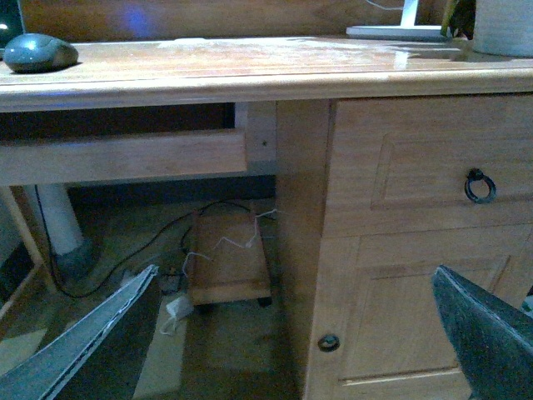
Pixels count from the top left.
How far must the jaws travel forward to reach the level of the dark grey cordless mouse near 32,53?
32.9 centimeters

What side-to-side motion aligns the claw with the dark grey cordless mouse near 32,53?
27.4 centimeters left

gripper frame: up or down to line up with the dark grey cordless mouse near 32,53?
up

